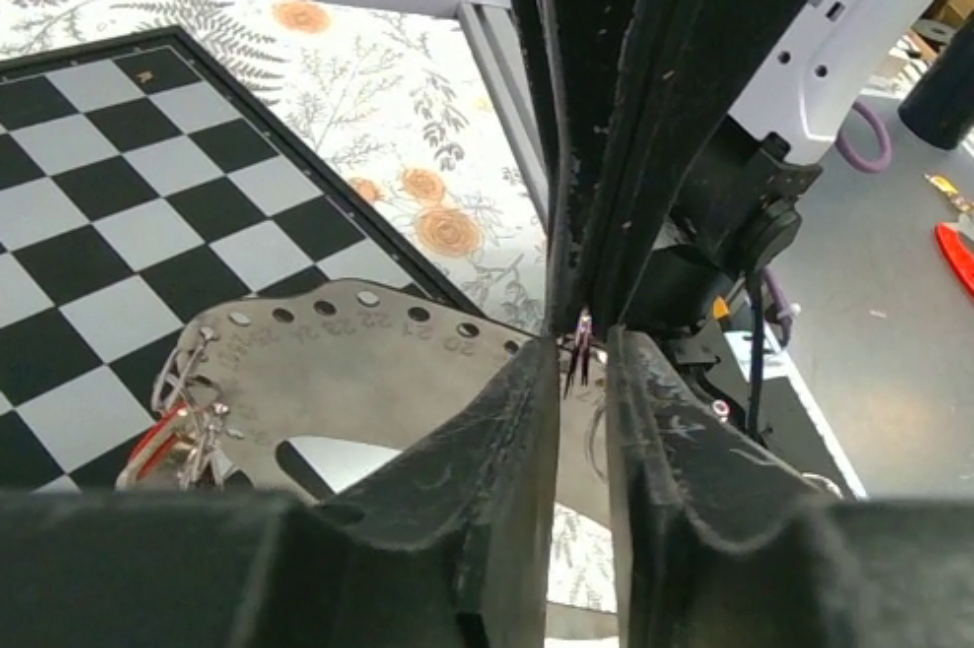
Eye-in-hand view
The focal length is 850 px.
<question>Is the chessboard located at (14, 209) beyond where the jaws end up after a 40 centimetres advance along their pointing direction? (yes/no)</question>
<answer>no</answer>
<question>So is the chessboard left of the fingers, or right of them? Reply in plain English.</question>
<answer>The answer is left.</answer>
